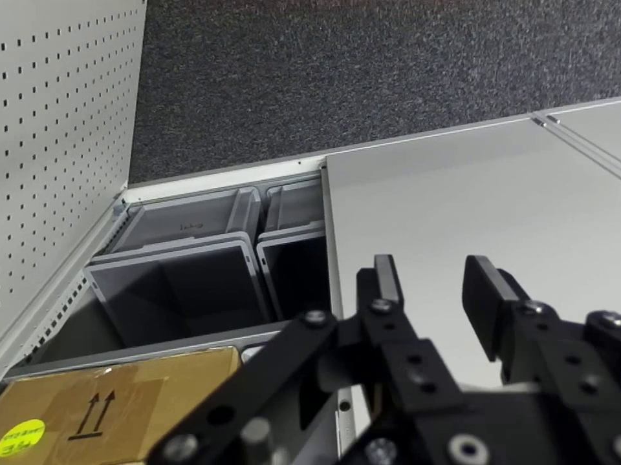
How far back from the lens is the surface at <369, 150> (feet)?
=> approximately 4.3 feet
How far is the surface at <329, 214> from the surface at <588, 141> (feet)?
=> approximately 2.3 feet
Tell which is farther away: the surface at <98, 88> or the surface at <127, 179>.
=> the surface at <127, 179>
Work out which of the surface at <329, 214> and the surface at <198, 31> is closer to the camera.
=> the surface at <329, 214>
Camera-to-surface at <110, 187> range (feet)?
=> approximately 4.2 feet
need distance the surface at <198, 31> to the surface at <369, 150>
I need it in feet.
=> approximately 1.9 feet
How much distance lies between the surface at <127, 179> and the surface at <110, 187>, point to point (feet)?
=> approximately 0.5 feet
